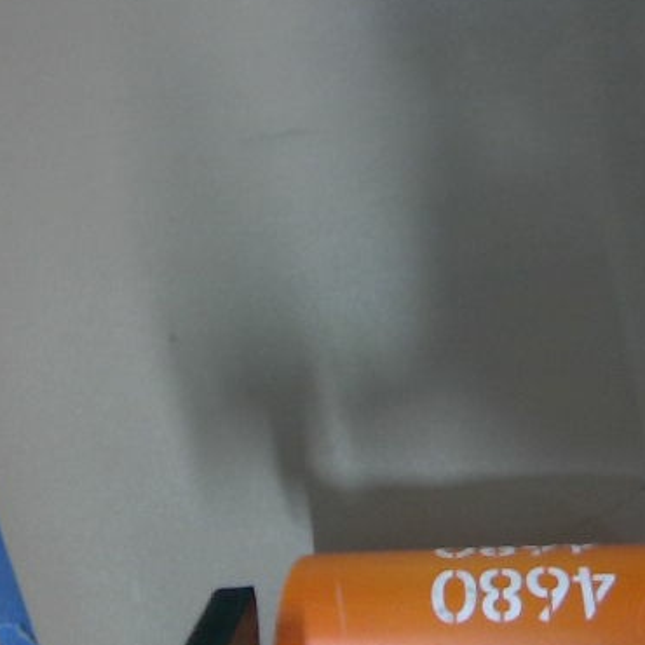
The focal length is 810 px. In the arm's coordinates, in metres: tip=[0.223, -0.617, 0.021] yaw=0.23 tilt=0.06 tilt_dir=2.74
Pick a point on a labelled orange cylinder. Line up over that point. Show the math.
Labelled orange cylinder: at (583, 635)
Where the gripper would land: (498, 601)
Error right in the image ≈ 0.015 m
Error up in the image ≈ 0.000 m
Image right, in the arm's axes = (cos(yaw), sin(yaw)) = (cos(0.23), sin(0.23)) = (0.974, 0.228)
Image up, in the arm's axes = (-sin(yaw), cos(yaw)) = (-0.228, 0.974)
Move = error right · image right + error up · image up = 0.015 · (0.974, 0.228) + 0.000 · (-0.228, 0.974) = (0.015, 0.003) m
New position = tip + move = (0.223, -0.617) + (0.015, 0.003) = (0.238, -0.614) m
Distance to move = √(0.015² + 0.003²) = 0.015 m
Lined up already (within 0.02 m)? 0.015 < 0.02, so yes
